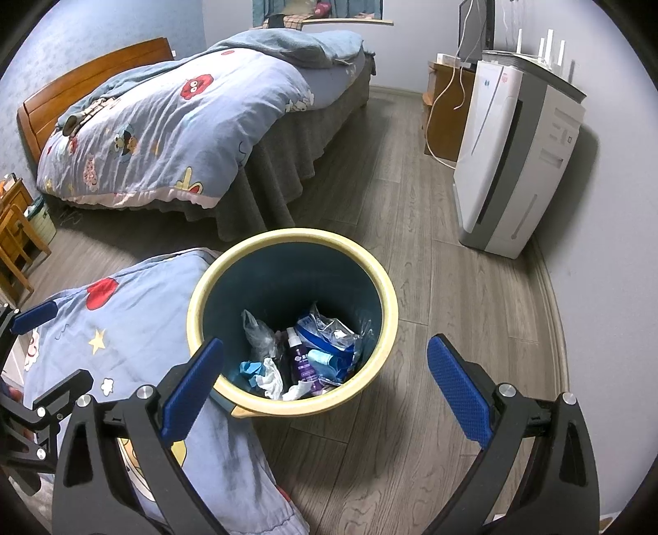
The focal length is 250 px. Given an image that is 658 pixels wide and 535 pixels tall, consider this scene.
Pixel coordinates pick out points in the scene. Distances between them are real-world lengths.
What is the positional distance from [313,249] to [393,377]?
319 mm

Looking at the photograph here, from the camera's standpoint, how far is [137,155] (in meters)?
0.472

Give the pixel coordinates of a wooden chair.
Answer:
[33, 234]

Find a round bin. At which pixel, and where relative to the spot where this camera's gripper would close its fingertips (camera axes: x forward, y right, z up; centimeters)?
(387, 296), offset (16.7, 7.3, 0.4)

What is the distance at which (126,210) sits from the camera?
89.5 cm

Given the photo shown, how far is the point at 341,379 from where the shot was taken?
0.416m

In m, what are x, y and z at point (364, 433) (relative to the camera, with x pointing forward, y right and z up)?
(0.411, 0.075, -0.315)

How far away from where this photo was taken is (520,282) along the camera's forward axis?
2.032 ft

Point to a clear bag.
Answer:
(257,333)

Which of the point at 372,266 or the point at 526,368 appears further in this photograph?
the point at 526,368

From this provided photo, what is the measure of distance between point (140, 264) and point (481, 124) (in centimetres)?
92.6

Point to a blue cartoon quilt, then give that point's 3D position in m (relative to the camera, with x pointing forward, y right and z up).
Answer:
[173, 124], at (0.373, -0.302, 0.289)

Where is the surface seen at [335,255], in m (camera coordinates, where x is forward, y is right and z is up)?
(0.368, 0.014, 0.021)

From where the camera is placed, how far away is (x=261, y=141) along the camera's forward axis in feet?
1.423

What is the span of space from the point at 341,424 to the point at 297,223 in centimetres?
59.0

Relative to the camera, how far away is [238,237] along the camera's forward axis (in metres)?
0.563

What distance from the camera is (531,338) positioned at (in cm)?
49.8

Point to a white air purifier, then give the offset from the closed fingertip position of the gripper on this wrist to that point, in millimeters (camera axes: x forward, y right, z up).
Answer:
[510,165], offset (346, 470, 303)

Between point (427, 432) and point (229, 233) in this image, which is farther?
point (229, 233)

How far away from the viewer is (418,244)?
723 mm

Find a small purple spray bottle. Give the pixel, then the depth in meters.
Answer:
(302, 362), 0.425 meters

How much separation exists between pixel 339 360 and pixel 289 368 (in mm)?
92

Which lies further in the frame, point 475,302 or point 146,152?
point 475,302
